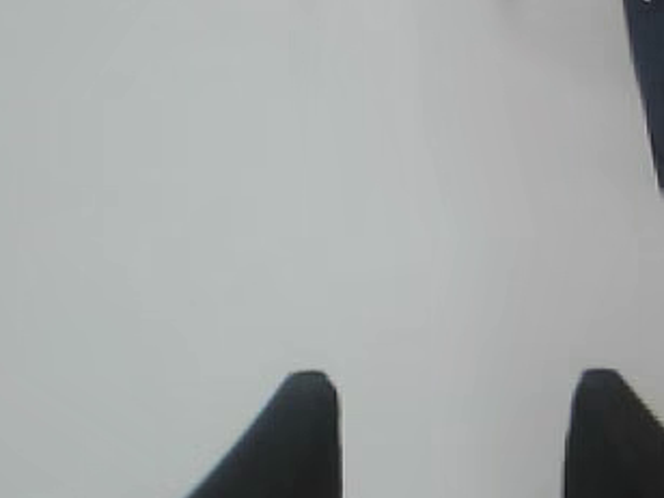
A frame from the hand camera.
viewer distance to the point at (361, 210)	14.8 inches.
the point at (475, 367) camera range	13.2 inches.
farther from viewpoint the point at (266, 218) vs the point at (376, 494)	The point at (266, 218).
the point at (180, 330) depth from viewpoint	14.1 inches.
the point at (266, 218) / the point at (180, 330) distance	2.0 inches.
